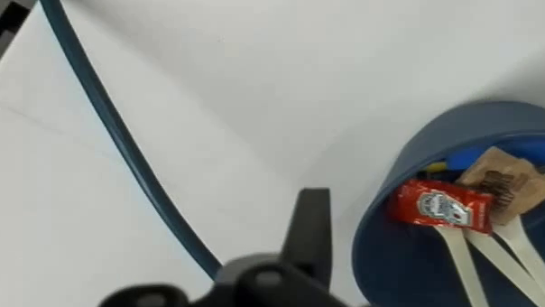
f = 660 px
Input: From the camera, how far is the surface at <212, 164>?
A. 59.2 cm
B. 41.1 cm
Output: B
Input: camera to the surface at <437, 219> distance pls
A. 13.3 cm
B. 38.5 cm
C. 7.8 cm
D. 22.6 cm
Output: B
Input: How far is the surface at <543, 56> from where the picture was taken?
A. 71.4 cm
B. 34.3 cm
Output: B
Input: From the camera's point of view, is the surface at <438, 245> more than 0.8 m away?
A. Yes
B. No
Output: B
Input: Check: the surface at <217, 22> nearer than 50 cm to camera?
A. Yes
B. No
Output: A
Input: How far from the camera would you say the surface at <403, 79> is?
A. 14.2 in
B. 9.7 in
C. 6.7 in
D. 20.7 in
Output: A
